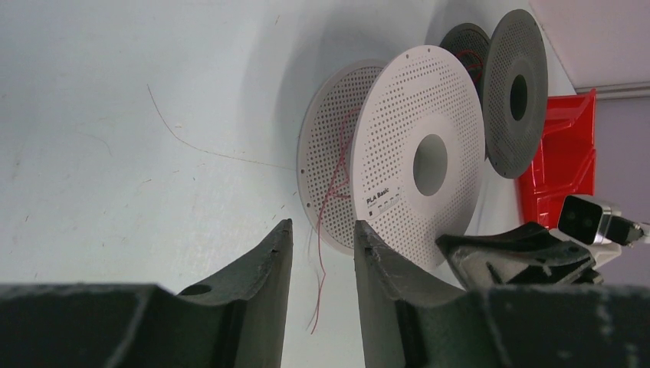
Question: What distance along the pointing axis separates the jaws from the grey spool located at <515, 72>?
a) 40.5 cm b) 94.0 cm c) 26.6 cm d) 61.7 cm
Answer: c) 26.6 cm

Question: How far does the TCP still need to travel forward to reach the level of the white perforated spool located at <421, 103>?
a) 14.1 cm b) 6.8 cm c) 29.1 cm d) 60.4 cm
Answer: a) 14.1 cm

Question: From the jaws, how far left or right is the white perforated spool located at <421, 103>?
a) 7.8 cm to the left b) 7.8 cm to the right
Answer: b) 7.8 cm to the right

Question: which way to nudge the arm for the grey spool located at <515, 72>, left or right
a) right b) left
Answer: a) right

